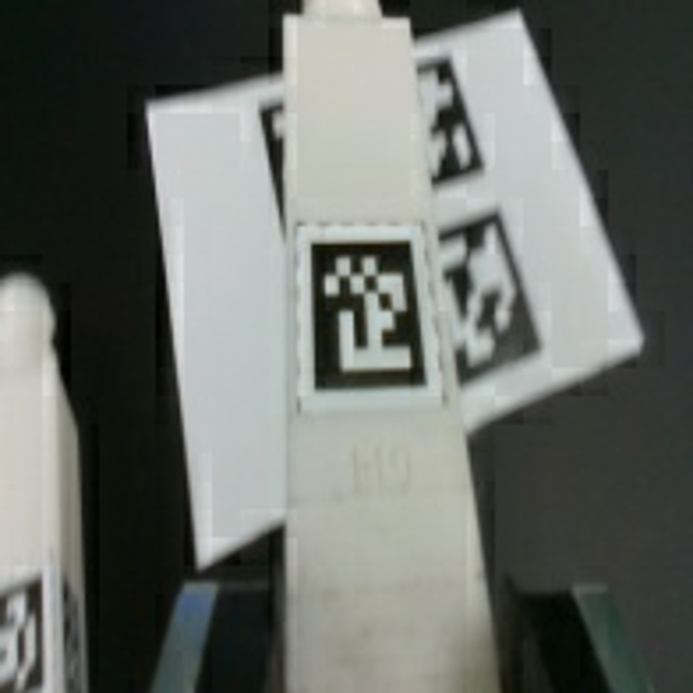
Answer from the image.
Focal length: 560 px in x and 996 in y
Order the surface at [670, 175] and the surface at [175, 380] by distance to the camera: which is closest?
Answer:
The surface at [175, 380].
Less than 10 cm from the camera: is that where the surface at [65, 196] is? Answer yes or no.
Answer:
No.
I'd like to know which is nearer the camera: the surface at [687, 677] or the surface at [659, 86].
Answer:
The surface at [687, 677].
Estimate the distance that separates the surface at [687, 677] and the surface at [65, 196].
Answer:
Approx. 28.3 cm.
